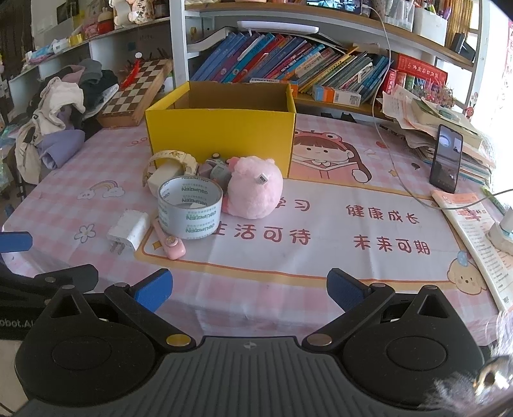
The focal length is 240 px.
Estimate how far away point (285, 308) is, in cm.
23.4
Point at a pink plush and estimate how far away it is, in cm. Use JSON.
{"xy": [253, 187], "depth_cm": 28.3}
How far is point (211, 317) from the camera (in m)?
0.234
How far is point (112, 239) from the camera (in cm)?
27.1
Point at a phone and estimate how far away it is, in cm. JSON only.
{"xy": [446, 158], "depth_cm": 39.5}
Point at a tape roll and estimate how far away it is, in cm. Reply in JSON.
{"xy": [190, 211], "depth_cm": 26.1}
